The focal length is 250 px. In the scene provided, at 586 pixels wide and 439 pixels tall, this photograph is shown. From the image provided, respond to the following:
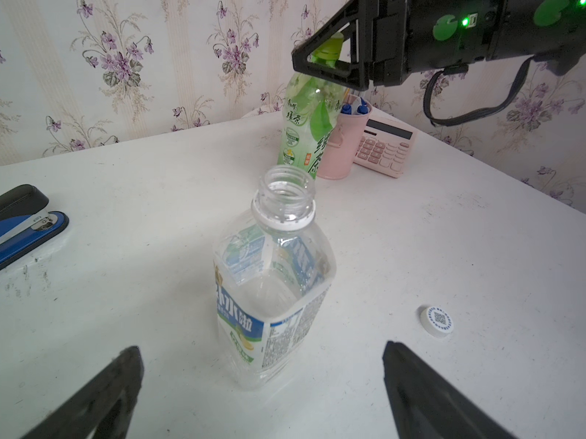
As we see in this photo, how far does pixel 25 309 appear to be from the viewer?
223mm

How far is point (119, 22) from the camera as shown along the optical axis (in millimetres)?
367

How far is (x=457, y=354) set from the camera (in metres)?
0.284

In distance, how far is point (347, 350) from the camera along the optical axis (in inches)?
10.36

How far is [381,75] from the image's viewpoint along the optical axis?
0.691ft

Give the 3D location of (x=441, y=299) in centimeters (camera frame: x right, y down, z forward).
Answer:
(18.0, 9.2, 32.8)

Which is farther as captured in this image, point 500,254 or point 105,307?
point 500,254

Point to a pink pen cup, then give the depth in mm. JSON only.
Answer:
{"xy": [347, 152], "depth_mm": 435}

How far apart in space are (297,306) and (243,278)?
0.103ft

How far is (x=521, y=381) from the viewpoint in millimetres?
279

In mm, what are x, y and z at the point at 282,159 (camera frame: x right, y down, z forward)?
(-17, -76, 332)

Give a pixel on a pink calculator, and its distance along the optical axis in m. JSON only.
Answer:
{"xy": [385, 149], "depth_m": 0.538}

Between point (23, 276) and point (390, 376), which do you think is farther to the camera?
point (23, 276)

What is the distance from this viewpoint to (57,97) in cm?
35.7

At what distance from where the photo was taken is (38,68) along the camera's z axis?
12.83 inches

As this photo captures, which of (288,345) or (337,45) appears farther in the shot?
(337,45)

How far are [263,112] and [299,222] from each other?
0.616 m

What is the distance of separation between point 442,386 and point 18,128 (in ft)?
1.892

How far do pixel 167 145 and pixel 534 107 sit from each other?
76.3 centimetres
